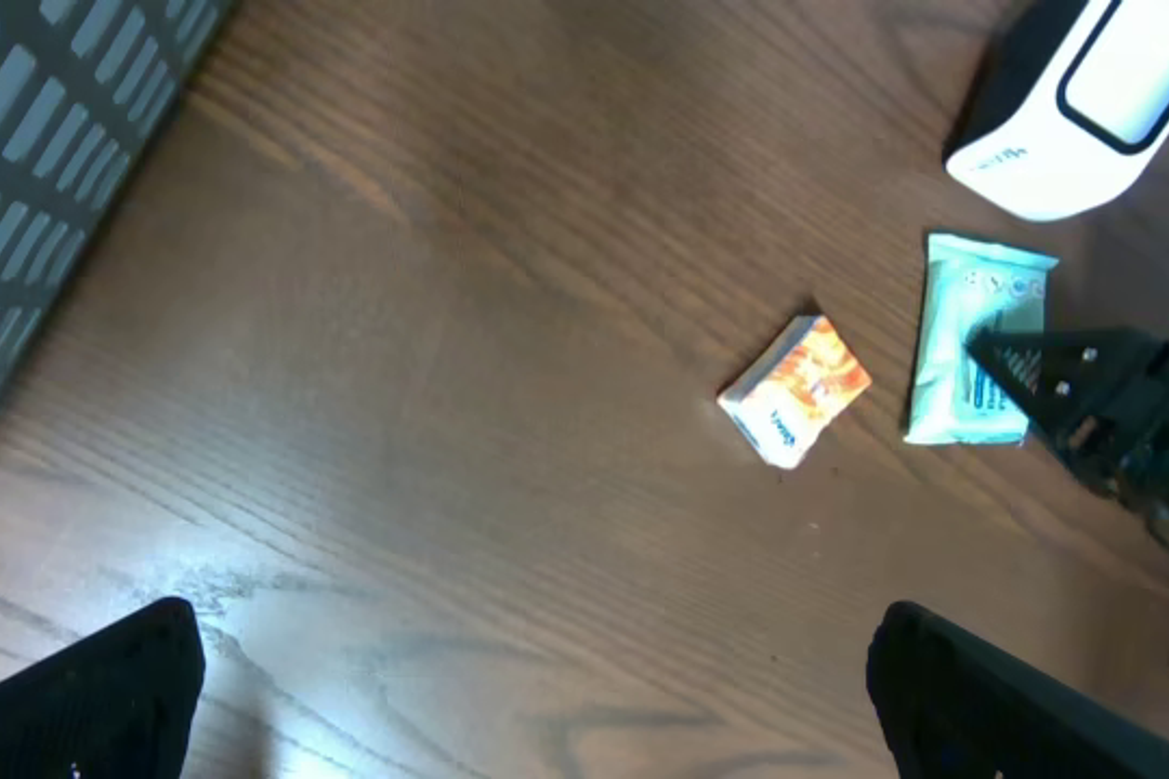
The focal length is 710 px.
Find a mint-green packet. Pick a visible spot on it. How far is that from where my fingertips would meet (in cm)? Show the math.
Where the fingertips would meet: pixel (524, 640), depth ≈ 9.5 cm
Mint-green packet: pixel (986, 278), depth ≈ 44.3 cm
Forward = object depth − fingertip depth = 44.3 − 9.5 = 34.8 cm
Right of the fingertips ≈ 29.0 cm
Down from the fingertips ≈ -10.6 cm
Straight-line distance = √(forward² + right² + down²) = √(34.8² + 29.0² + (-10.6)²) = 46.5 cm
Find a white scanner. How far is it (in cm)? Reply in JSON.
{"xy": [1096, 72], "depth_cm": 37.4}
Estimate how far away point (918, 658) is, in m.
0.083
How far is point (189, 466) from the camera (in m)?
0.344
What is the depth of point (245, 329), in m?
0.348
